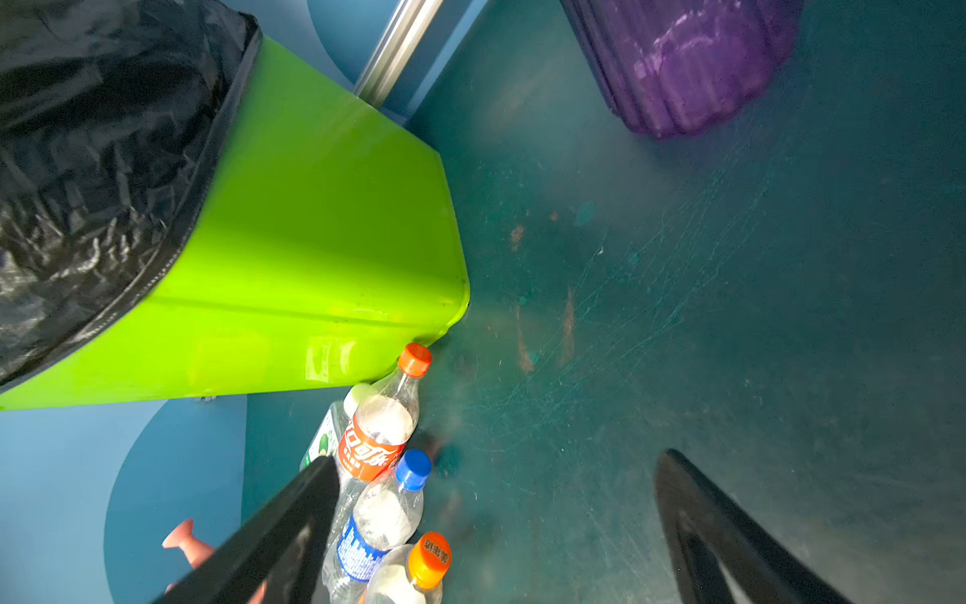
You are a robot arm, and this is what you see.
| end effector advance needed to reach the red-labelled bottle at column 373, row 444 | 16.3 centimetres |
| jaw tips to the blue-purple ribbed vase at column 690, row 67 forward along the gripper's pointing direction | 13.5 centimetres |
| alignment offset from the tool axis to the blue-purple ribbed vase at column 690, row 67 | 10.6 centimetres to the right and 9.9 centimetres up |
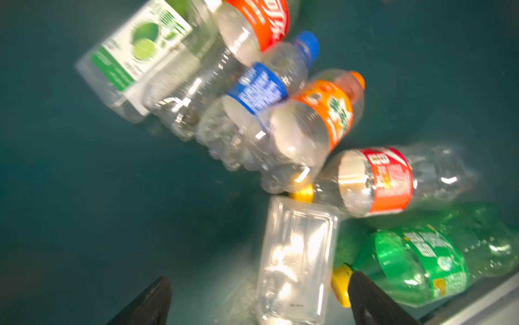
| end effector advance needed to reach the plastic bottles at column 306, row 132 | 5.8 centimetres |
| alignment offset from the tool axis to the plastic bottles at column 306, row 132 | 3.4 centimetres to the right and 5.7 centimetres up |
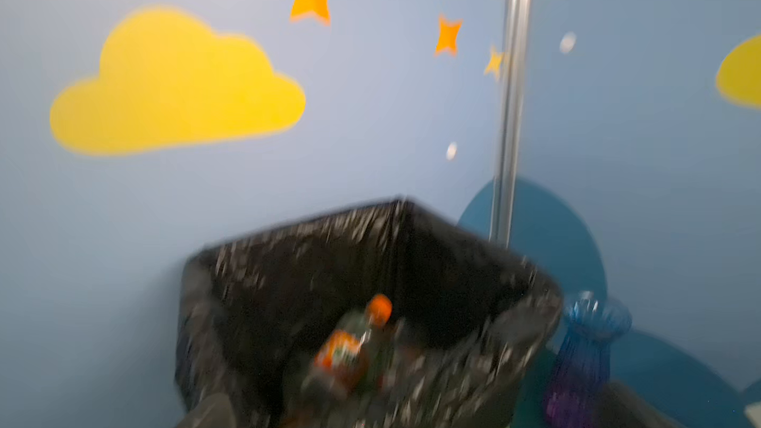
| end effector advance needed to reach the orange-capped bottle at column 352, row 343 | 25.4 centimetres |
